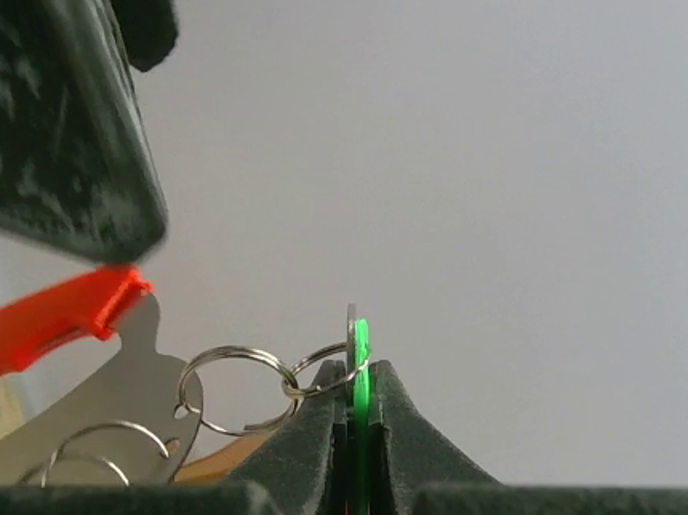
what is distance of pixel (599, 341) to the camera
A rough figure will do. Approx. 58 cm
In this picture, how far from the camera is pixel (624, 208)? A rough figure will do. Approx. 56 cm
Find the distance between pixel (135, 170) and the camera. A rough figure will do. Approx. 8 cm
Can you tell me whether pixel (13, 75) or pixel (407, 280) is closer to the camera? Pixel (13, 75)
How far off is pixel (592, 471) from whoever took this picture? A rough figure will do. Approx. 59 cm
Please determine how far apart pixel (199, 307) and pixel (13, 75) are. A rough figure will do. Approx. 60 cm
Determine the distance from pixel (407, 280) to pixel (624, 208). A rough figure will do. Approx. 21 cm
